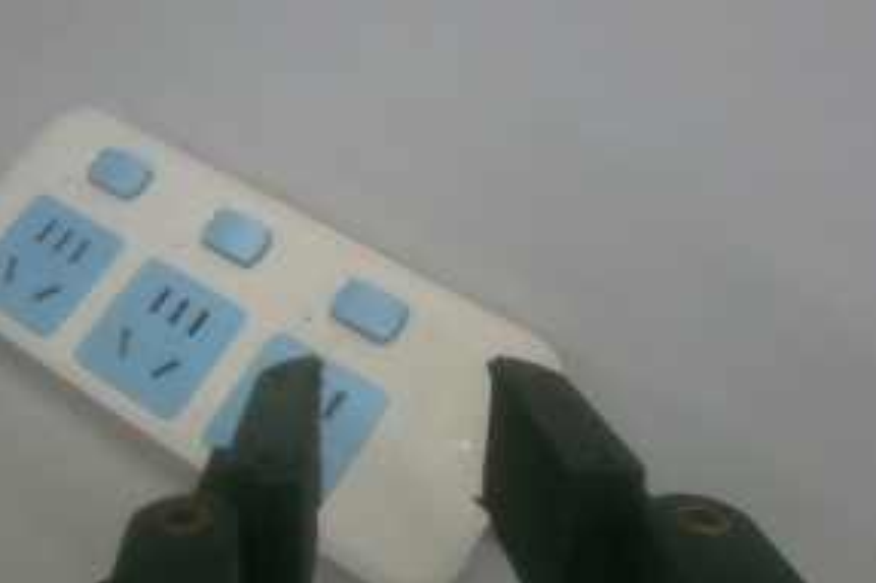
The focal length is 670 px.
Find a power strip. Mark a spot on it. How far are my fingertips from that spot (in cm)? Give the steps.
Where the fingertips would meet: at (399, 404), depth: about 11.2 cm
Power strip: at (151, 276), depth: about 17.6 cm
Forward = object depth - fingertip depth = 17.6 - 11.2 = 6.4 cm
Right of the fingertips: about -6.1 cm
Down from the fingertips: about -3.0 cm
Total distance = sqrt(forward^2 + right^2 + down^2) = sqrt(6.4^2 + (-6.1)^2 + (-3.0)^2) = 9.3 cm
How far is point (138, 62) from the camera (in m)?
0.239
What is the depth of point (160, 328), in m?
0.171
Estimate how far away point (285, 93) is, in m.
0.229
